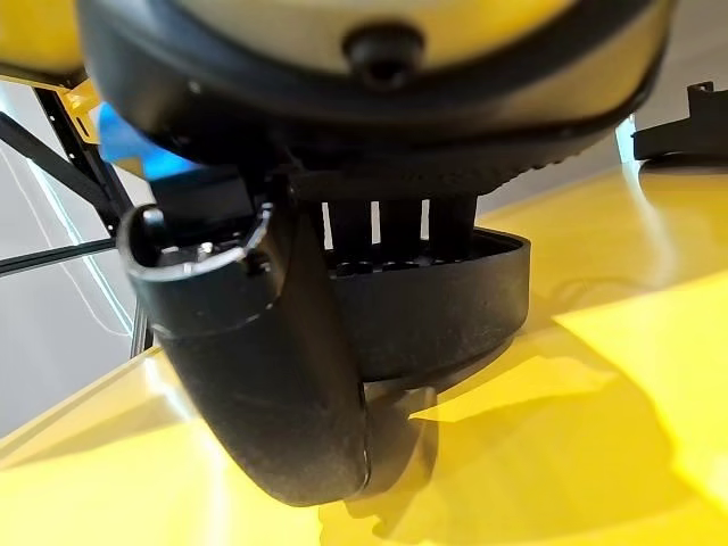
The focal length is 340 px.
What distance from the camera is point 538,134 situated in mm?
55

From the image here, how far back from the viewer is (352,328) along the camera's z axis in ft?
0.301

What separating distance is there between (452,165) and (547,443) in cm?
7.5

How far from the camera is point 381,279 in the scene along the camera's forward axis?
0.093 m

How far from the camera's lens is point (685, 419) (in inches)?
3.23

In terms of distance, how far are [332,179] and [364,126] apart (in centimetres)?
1.5

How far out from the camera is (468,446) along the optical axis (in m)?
0.097

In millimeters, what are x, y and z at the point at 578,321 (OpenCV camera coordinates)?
(81, 14, 131)

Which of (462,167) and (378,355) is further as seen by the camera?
(378,355)

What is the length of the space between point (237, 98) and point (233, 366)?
0.132 feet

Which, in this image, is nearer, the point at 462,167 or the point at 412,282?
the point at 462,167

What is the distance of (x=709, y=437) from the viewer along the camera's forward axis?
0.076 meters

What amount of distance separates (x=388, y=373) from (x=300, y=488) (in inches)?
1.55

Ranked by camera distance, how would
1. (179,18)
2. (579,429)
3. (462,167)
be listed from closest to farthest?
1. (179,18)
2. (462,167)
3. (579,429)

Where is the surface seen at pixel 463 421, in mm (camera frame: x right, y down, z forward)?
(30, 42, 106)

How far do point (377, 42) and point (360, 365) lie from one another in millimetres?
74

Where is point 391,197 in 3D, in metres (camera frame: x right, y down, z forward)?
(0.006, -0.020, 0.080)

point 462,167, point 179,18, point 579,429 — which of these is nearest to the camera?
point 179,18

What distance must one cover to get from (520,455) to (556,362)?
1.57 inches

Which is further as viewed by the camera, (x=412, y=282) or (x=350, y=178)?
(x=412, y=282)

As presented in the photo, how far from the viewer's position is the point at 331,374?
2.57 inches

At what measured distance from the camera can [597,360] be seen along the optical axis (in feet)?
0.365

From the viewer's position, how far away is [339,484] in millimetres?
72
